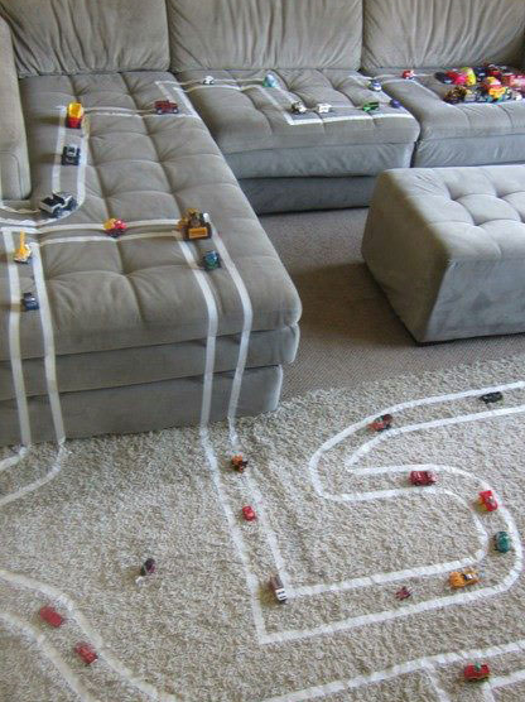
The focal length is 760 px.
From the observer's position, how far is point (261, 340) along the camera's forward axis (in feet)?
6.78

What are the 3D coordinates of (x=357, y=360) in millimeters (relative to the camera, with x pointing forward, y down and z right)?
(2515, 32, 317)

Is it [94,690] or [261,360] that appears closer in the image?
[94,690]

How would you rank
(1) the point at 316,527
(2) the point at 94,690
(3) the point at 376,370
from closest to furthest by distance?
1. (2) the point at 94,690
2. (1) the point at 316,527
3. (3) the point at 376,370

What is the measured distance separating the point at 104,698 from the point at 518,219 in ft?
6.54

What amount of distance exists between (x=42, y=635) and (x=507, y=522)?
124cm

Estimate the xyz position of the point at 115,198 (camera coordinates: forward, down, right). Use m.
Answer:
(2.35, -0.47, -0.45)

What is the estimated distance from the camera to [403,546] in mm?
1947

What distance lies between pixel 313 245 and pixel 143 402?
120 centimetres

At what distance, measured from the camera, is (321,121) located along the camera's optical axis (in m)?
2.96

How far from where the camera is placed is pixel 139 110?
2.91m

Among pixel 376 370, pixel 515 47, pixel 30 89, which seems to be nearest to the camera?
pixel 376 370

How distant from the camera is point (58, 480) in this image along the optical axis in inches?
78.7

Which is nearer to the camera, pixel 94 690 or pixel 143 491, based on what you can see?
pixel 94 690

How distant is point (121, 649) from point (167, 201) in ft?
4.38

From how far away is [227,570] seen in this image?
1.84m

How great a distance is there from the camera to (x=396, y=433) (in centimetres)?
226

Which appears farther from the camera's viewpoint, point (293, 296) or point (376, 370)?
point (376, 370)

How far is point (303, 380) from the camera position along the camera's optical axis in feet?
7.92

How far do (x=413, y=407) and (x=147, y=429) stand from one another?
83 cm

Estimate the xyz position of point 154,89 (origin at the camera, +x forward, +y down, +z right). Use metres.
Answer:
(3.06, -1.04, -0.43)

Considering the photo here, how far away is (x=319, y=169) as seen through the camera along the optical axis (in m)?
3.00

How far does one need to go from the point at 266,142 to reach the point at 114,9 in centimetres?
83
